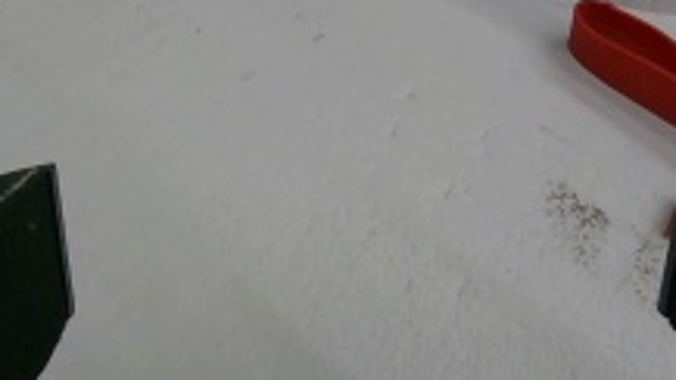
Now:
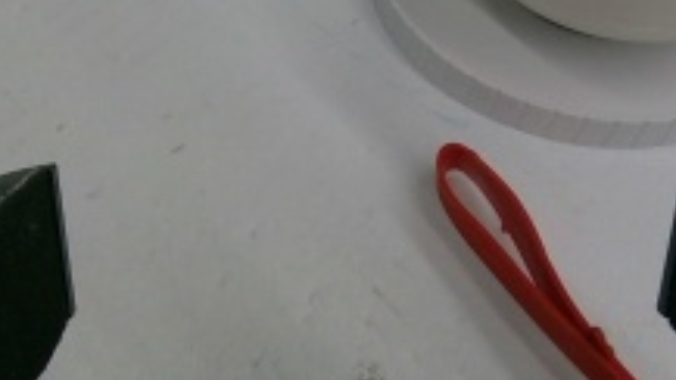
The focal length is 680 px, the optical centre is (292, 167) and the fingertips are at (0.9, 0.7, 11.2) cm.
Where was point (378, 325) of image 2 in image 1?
[553, 153]
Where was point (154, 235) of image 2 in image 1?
[315, 102]
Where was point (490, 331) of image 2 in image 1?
[661, 149]
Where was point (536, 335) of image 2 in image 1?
out of view
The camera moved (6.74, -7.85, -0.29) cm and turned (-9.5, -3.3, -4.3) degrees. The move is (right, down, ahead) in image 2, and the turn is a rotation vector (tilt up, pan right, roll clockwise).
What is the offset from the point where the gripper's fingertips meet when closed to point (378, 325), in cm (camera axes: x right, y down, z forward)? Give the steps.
In image 1: (553, 153)
Lens distortion: small
Without the rotation = (553, 153) rotated by (9.5, 3.3, 4.3) degrees = (608, 59)
Parallax in y = 59 - 325 = -266 px
Pixels from centre = 59 - 167 = -108 px
Depth = (focal length * move down - pixels from centre * move ahead) / parallax = (680 * (-7.85) - (-108) * (-0.29)) / (-266) = (-5338 - 31.32) / (-266) = -5369.32 / (-266) = 20.2 cm
Right of the camera = (x - centre x) * depth / focal length = (378 - 292) * 20.2 / 680 = 2.6 cm
Down from the camera = (y - centre y) * depth / focal length = (325 - 167) * 20.2 / 680 = 4.7 cm
Offset = (right, down, depth) - fingertips = (2.6, 4.7, 20.2) - (0.9, 0.7, 11.2) = (1.7, 4.0, 9.0) cm
Between the fingers? no
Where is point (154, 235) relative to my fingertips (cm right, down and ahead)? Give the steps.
In image 1: (315, 102)
Lens distortion: small
Without the rotation = (315, 102) rotated by (9.5, 3.3, 4.3) degrees = (365, -12)
Parallax in y = -12 - 235 = -247 px
Pixels from centre = -12 - 167 = -179 px
Depth = (focal length * move down - pixels from centre * move ahead) / parallax = (680 * (-7.85) - (-179) * (-0.29)) / (-247) = (-5338 - 51.91) / (-247) = -5389.91 / (-247) = 21.8 cm
Right of the camera = (x - centre x) * depth / focal length = (154 - 292) * 21.8 / 680 = -4.4 cm
Down from the camera = (y - centre y) * depth / focal length = (235 - 167) * 21.8 / 680 = 2.2 cm
Offset = (right, down, depth) - fingertips = (-4.4, 2.2, 21.8) - (0.9, 0.7, 11.2) = (-5.3, 1.5, 10.6) cm
Between the fingers? no
